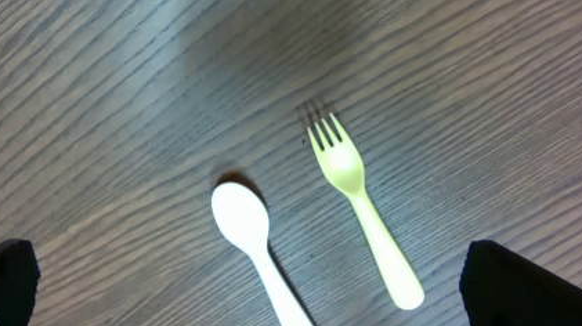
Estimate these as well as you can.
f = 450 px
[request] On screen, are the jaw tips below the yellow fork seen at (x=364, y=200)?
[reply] yes
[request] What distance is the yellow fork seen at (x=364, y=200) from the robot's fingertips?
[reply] around 0.212 m
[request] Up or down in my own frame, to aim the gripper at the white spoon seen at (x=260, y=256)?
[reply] down
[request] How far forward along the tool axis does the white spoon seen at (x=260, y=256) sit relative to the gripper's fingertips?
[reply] around 0.160 m
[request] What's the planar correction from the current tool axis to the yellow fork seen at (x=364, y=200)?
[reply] right 0.078 m; down 0.107 m
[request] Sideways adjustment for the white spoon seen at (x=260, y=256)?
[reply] right 0.011 m
